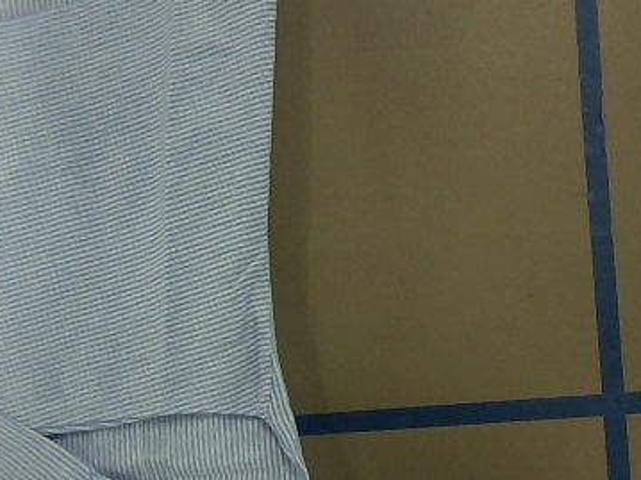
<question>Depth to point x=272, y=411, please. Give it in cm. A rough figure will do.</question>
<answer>37 cm.</answer>
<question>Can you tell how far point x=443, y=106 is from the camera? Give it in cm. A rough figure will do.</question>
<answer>38 cm.</answer>
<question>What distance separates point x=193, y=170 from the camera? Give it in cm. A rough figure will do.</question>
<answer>38 cm.</answer>
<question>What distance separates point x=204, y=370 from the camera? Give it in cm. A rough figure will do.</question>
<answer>38 cm.</answer>
